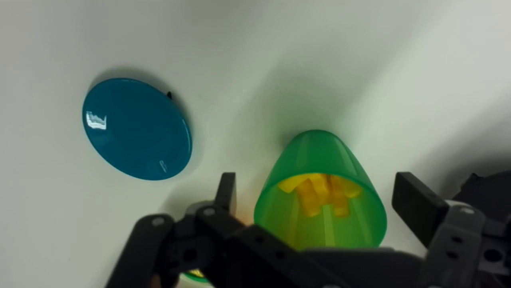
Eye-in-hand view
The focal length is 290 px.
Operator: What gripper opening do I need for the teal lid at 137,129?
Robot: 3.8 inches
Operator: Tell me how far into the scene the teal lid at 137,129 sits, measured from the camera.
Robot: 9.7 inches
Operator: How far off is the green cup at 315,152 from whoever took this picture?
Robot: 7.3 inches
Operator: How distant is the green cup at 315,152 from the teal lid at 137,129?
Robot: 6.0 inches
